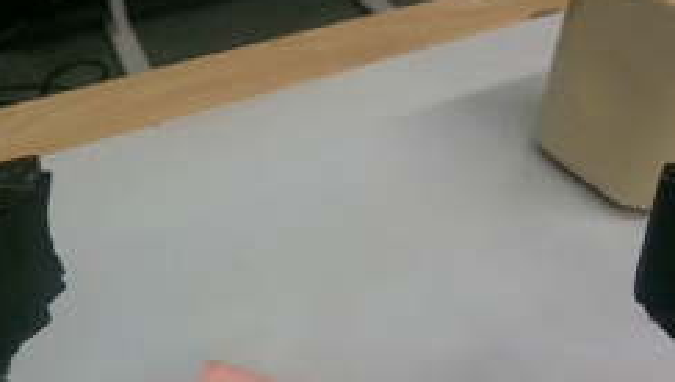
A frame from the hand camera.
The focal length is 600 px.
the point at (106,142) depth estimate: 13.6 in
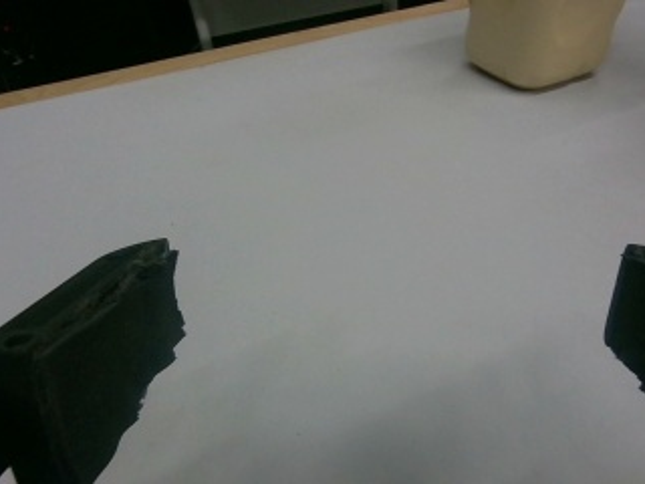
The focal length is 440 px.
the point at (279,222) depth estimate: 8.7 in
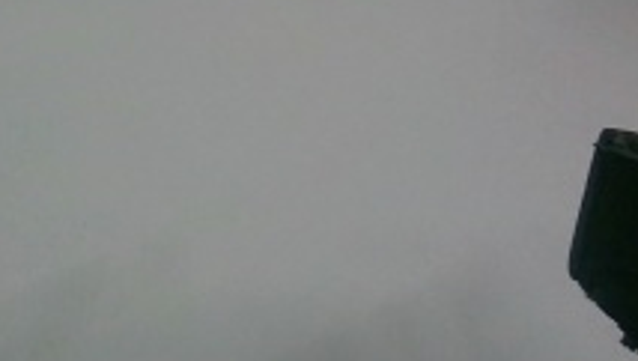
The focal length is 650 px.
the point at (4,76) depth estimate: 8.3 in
